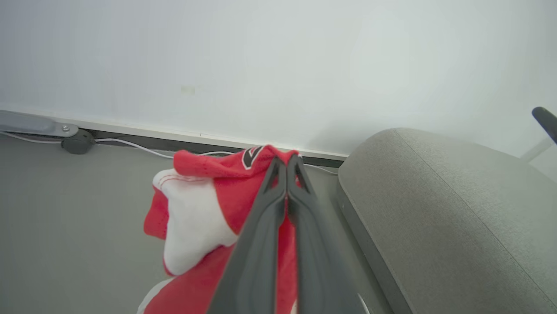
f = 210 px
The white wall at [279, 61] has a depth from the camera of 46 cm.
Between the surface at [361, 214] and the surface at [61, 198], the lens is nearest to the surface at [61, 198].
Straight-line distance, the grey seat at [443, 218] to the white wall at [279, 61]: 43 cm.
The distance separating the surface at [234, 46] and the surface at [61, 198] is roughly 42 cm.
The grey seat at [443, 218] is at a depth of 36 cm.
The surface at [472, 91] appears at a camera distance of 69 cm.
